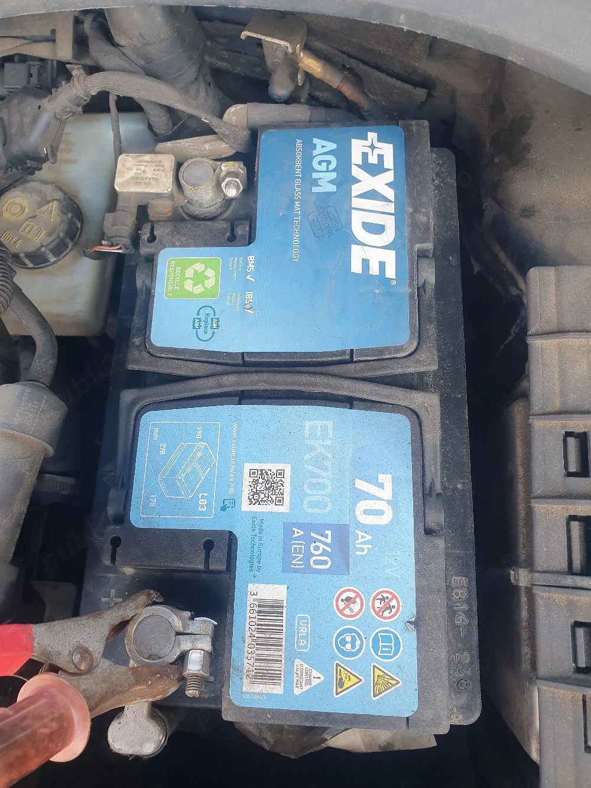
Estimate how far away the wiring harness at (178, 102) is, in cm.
33.6
